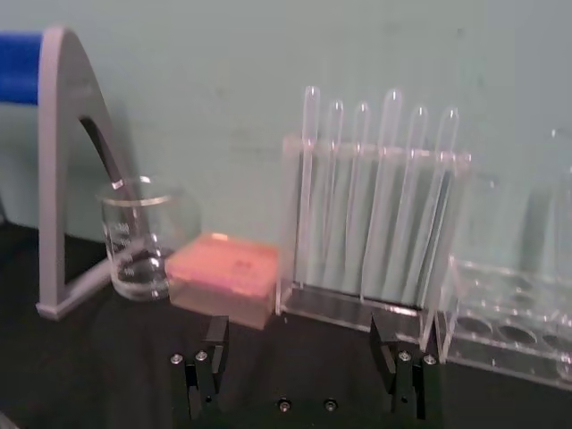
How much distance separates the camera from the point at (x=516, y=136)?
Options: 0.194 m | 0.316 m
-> 0.316 m
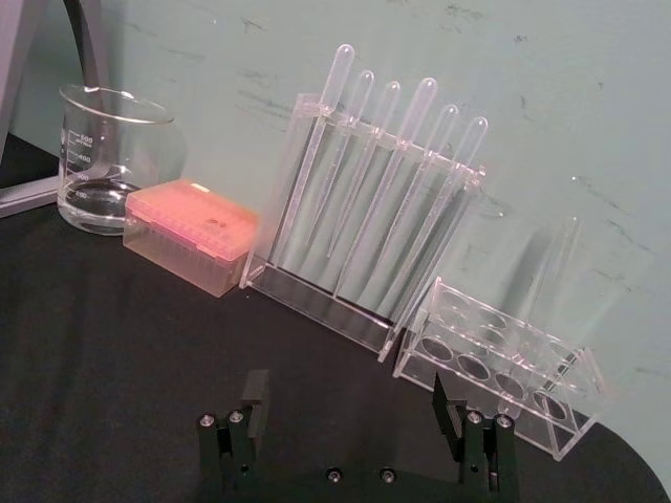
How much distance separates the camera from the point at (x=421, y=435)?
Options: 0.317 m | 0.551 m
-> 0.317 m
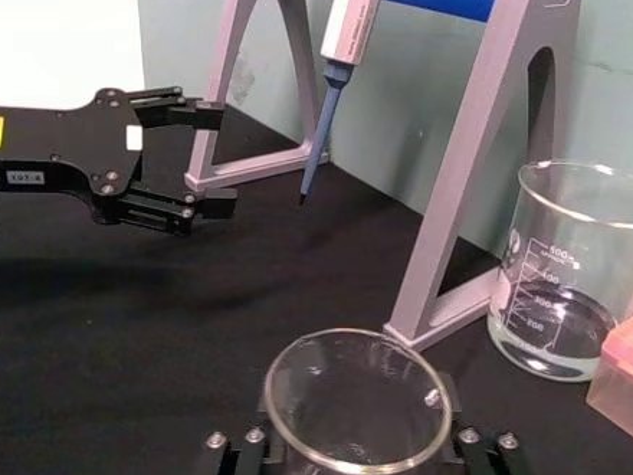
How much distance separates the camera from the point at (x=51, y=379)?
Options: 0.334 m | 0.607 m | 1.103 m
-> 0.334 m
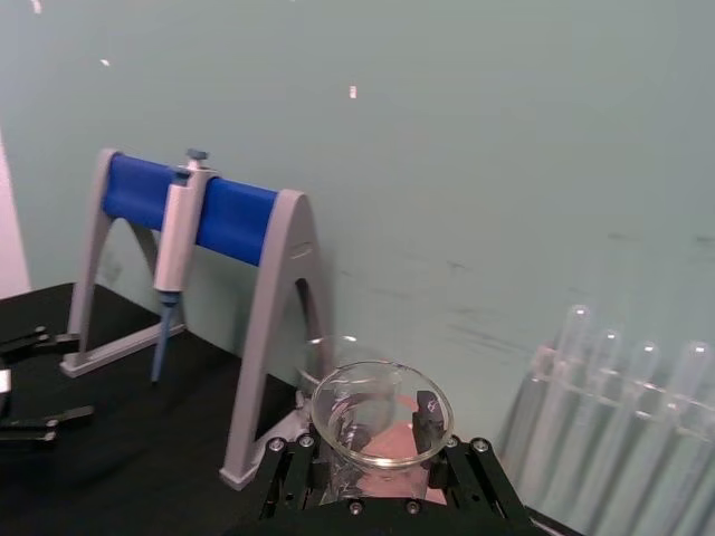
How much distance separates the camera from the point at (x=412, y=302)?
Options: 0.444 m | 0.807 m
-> 0.444 m
